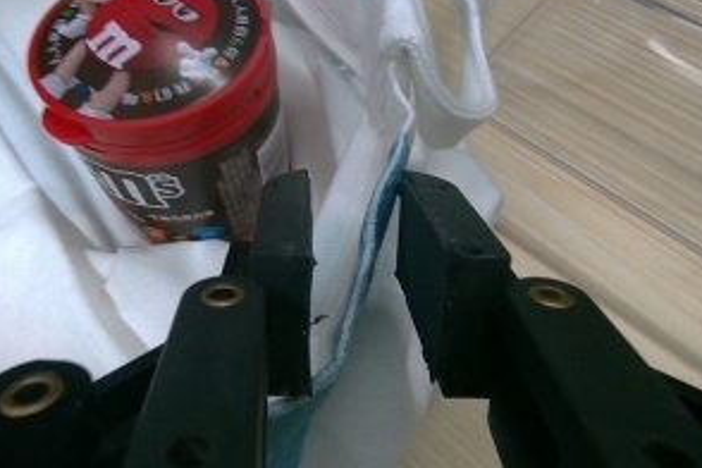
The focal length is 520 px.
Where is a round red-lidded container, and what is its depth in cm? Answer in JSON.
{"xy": [154, 68], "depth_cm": 12.8}
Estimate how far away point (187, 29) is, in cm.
13.4
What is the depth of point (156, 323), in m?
0.145
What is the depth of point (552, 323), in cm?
6.4
